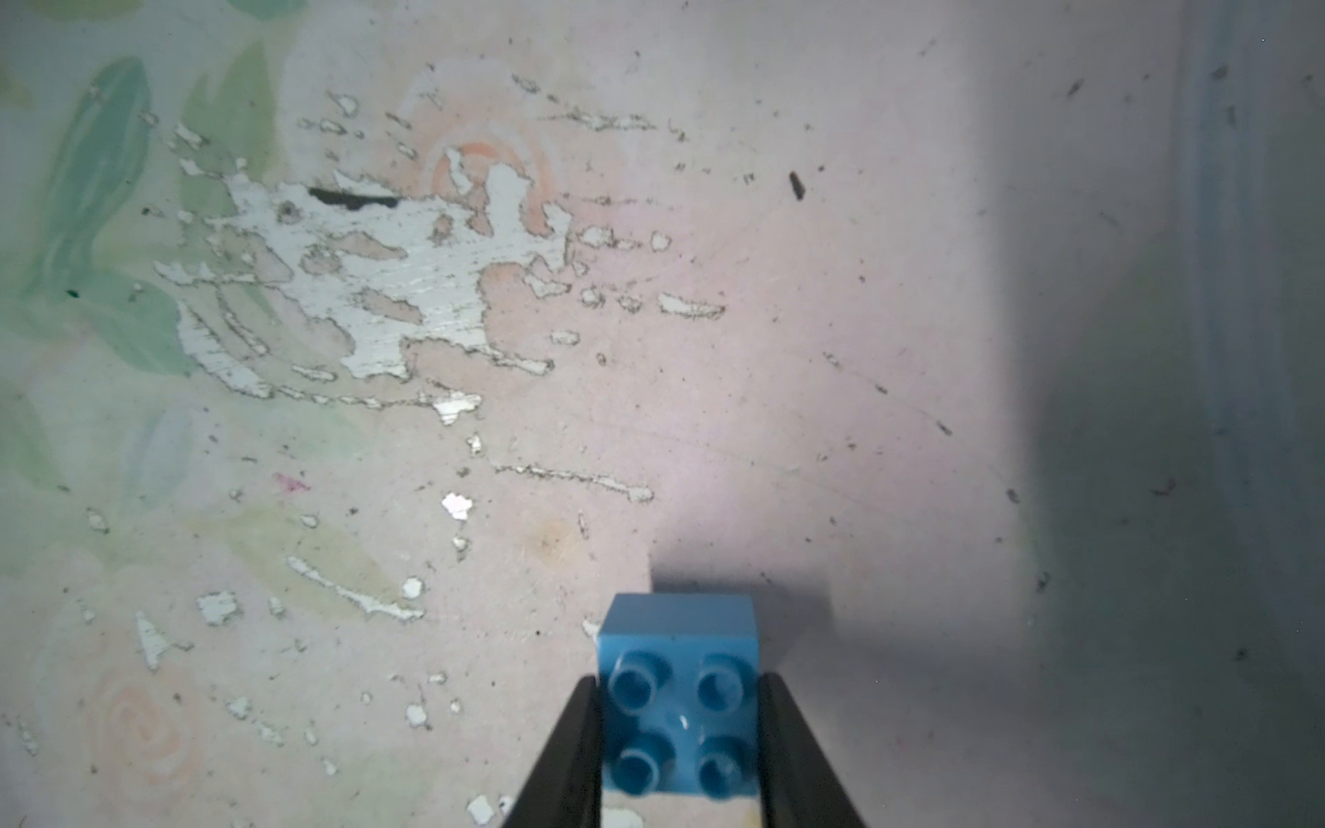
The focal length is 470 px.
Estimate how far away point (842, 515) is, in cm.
11.6
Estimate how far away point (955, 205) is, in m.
0.108
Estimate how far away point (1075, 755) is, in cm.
11.6
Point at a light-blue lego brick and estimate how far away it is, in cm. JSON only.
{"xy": [678, 645], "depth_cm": 8.8}
